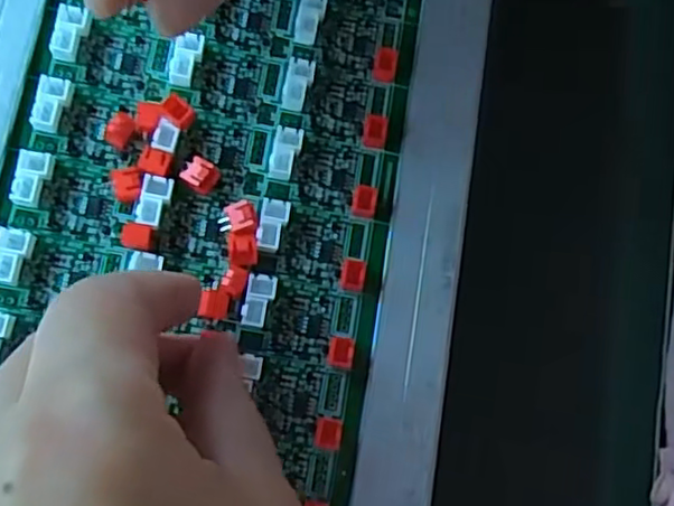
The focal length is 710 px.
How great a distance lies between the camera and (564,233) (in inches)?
17.63

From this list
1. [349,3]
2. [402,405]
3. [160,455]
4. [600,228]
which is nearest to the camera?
[160,455]

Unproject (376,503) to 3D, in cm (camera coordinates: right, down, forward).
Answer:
(1.1, 6.9, 19.6)

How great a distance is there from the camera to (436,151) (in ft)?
0.71

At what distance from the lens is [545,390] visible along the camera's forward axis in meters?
0.45

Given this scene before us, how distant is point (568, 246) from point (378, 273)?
27.6 cm

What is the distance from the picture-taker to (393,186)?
21.6 centimetres

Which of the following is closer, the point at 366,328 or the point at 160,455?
the point at 160,455

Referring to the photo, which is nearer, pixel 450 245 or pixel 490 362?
pixel 450 245

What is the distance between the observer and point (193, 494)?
113 millimetres

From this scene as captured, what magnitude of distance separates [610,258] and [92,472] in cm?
39.7

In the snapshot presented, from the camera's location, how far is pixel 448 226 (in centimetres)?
21.3

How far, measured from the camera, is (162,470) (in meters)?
0.11

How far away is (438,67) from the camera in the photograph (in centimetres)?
22.2

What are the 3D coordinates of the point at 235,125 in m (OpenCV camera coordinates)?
(-0.030, -0.038, 0.211)

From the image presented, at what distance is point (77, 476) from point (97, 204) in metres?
0.11

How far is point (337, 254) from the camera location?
0.21m

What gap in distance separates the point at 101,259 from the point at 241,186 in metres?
0.04

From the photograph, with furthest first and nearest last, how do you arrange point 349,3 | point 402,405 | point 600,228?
point 600,228 > point 349,3 > point 402,405

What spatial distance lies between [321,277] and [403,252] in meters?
0.03

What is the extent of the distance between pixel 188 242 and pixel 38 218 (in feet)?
0.13

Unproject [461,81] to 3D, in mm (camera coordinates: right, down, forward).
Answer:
(39, -53, 222)

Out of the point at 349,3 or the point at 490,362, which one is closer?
the point at 349,3
